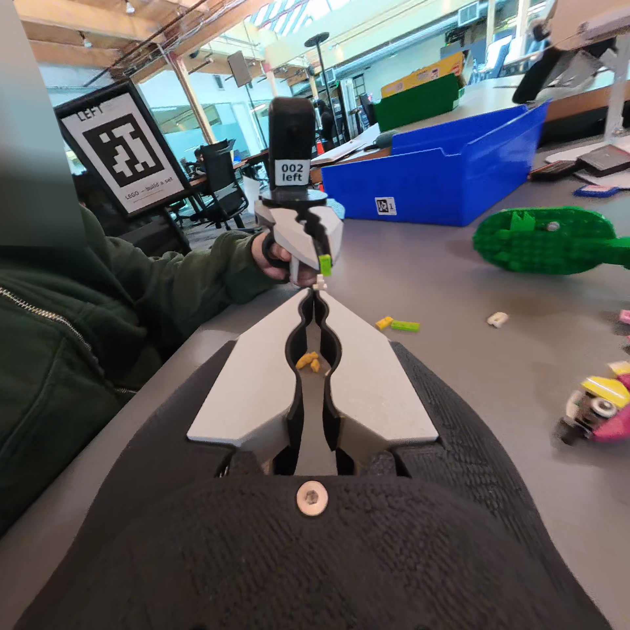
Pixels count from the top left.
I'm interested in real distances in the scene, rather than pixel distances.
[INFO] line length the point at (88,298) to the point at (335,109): 555.7 cm
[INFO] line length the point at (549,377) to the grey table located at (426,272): 16.2 cm
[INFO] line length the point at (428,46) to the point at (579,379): 722.4 cm
